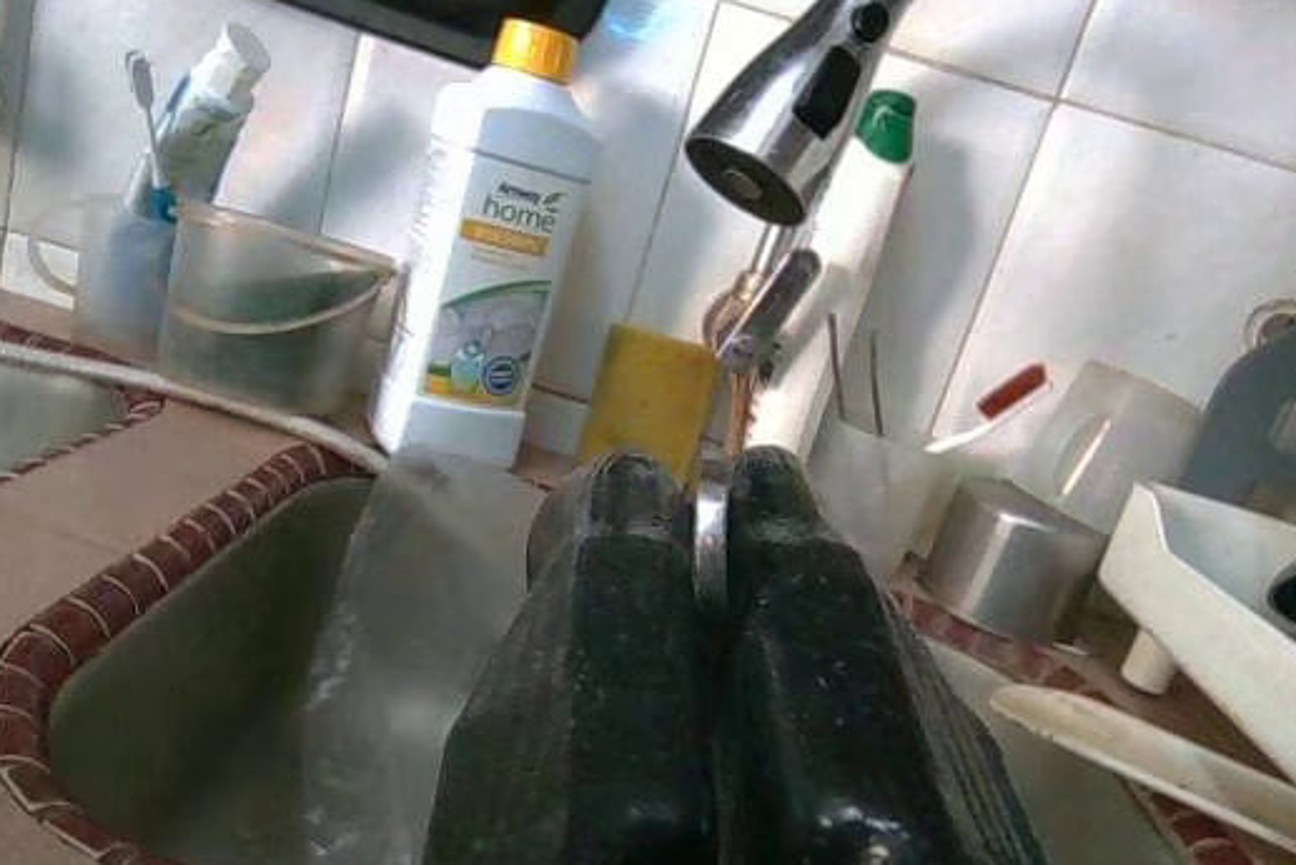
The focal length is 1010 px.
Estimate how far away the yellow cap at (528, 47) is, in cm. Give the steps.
Real size ~ 3.7 cm
Edges: (500, 39), (572, 61)
Size in pixels = sqrt((572 - 500)**2 + (61 - 39)**2) = 75 px
Distance = focal length * real size / size in pixels = 1010 * 3.7 / 75 = 49.8 cm
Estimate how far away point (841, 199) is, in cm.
51.0
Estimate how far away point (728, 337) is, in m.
0.51
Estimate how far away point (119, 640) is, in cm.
32.2
